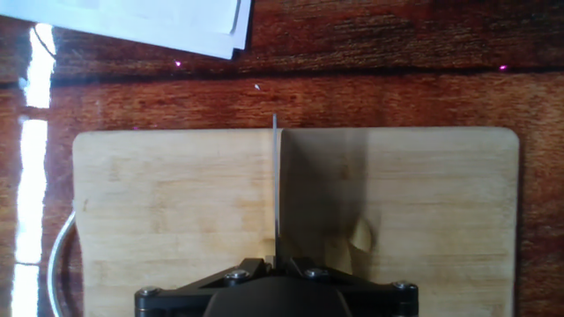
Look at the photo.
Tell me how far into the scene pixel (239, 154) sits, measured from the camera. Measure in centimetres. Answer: 30.0 cm
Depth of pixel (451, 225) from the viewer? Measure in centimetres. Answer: 30.5 cm
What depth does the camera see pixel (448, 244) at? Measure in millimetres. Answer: 306 mm
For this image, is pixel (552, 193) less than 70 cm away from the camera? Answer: Yes
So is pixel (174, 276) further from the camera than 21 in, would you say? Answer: No
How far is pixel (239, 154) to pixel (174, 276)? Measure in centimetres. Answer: 10.5 cm
